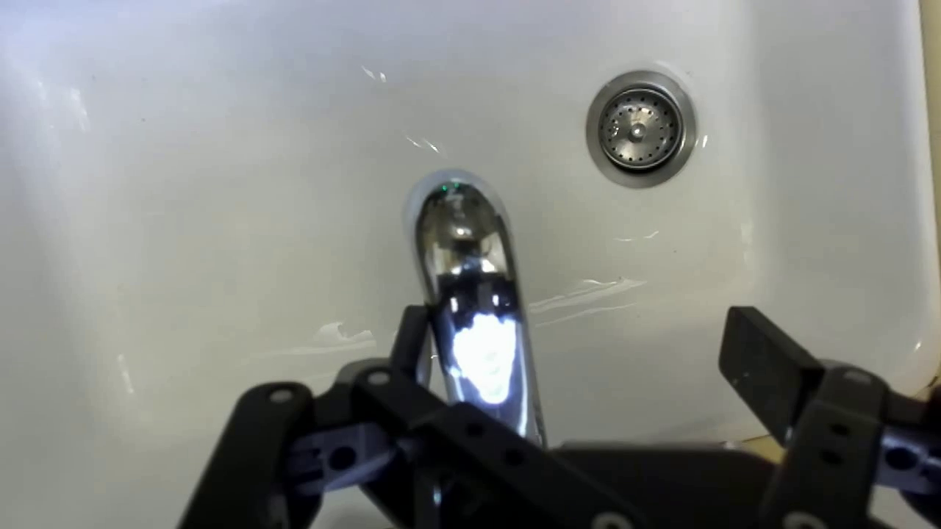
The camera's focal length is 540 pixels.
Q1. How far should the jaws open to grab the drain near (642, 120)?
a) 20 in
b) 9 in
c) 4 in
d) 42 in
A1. c)

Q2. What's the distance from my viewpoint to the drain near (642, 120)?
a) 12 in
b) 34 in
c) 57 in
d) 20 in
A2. d)

